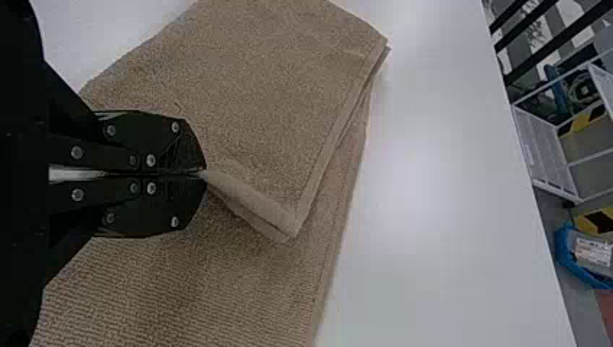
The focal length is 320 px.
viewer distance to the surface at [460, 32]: 48.1 cm
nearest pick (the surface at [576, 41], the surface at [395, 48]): The surface at [395, 48]
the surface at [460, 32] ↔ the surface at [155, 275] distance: 51.8 cm
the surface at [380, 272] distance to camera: 24.5 cm
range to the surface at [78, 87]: 21.8 cm
